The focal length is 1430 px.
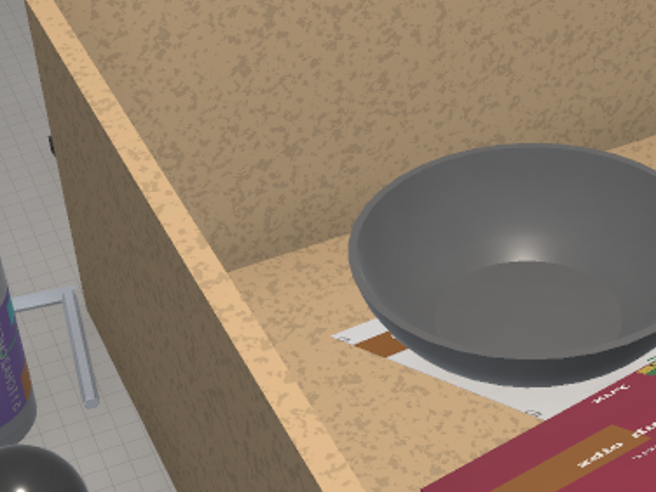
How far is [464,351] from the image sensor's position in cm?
44.7

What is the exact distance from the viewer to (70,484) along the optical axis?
532mm

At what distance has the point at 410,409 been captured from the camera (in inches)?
24.24

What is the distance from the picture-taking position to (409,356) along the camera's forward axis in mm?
528

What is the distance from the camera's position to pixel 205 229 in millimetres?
670

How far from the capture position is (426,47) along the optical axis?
665mm

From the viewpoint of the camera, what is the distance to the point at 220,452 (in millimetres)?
473

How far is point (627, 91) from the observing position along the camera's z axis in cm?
73.6
